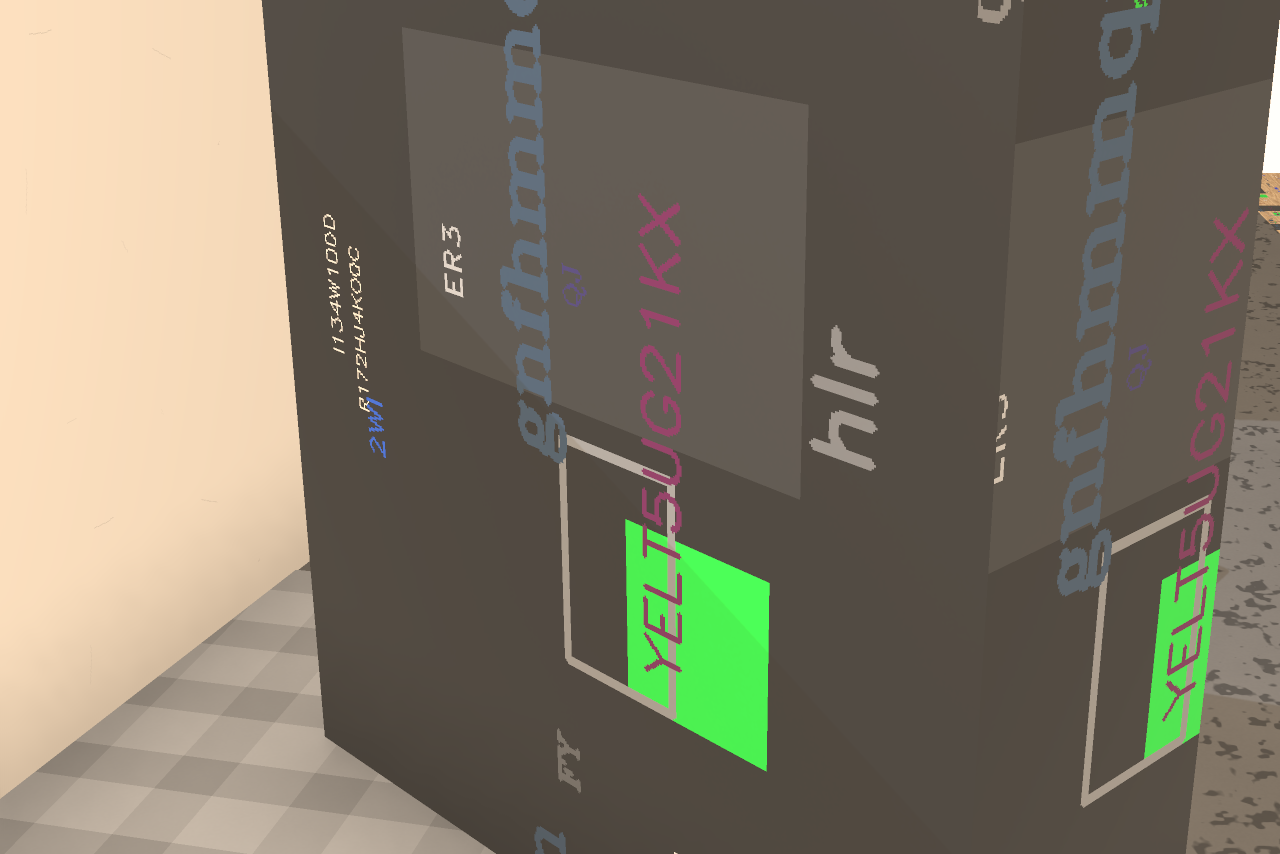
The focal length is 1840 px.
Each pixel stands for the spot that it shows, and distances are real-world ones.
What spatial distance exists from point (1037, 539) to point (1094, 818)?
0.191 feet

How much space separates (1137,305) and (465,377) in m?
0.125

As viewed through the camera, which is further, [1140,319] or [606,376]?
[606,376]

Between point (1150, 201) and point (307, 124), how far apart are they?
0.166 metres

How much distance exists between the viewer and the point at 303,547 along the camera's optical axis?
0.491 meters

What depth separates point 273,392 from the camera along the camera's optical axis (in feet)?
1.533

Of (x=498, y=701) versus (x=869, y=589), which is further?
(x=498, y=701)

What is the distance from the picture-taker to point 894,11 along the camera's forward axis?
0.236m

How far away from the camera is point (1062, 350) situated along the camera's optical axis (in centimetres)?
24.6

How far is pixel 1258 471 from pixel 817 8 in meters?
0.345

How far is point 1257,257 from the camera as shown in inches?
29.64

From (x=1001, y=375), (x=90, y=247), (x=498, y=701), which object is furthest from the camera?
(x=90, y=247)

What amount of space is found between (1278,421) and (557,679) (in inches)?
13.12

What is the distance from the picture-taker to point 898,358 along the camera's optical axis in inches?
9.87

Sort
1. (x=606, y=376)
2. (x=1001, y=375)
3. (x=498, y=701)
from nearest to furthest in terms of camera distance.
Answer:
(x=1001, y=375) → (x=606, y=376) → (x=498, y=701)

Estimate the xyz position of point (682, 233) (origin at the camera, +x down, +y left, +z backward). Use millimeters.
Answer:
(-29, -6, -277)

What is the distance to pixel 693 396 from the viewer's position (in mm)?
285

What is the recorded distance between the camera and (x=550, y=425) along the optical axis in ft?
1.032

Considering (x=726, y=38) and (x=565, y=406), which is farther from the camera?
(x=565, y=406)

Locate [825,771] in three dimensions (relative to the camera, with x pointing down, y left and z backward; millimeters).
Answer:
(53, -29, -284)

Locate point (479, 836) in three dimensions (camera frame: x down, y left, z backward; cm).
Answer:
(8.2, 3.2, -36.8)

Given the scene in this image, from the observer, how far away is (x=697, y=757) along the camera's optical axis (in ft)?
1.009

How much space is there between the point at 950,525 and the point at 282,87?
0.168m
